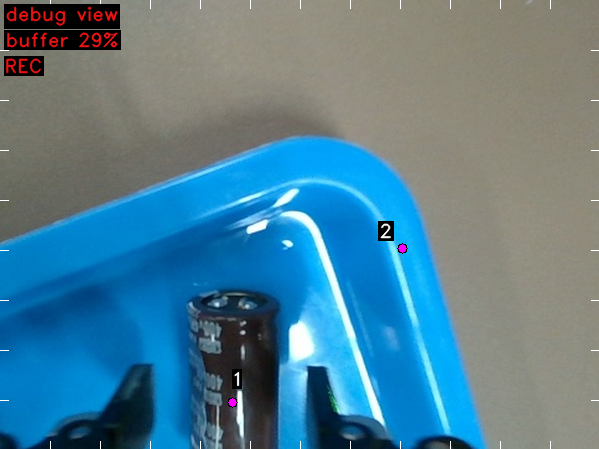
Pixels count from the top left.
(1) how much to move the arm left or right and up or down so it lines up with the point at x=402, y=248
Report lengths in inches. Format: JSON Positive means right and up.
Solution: {"right_in": 2.1, "up_in": 2.3}
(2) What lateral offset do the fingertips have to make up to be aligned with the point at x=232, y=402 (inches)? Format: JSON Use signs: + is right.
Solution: {"right_in": 0.1}
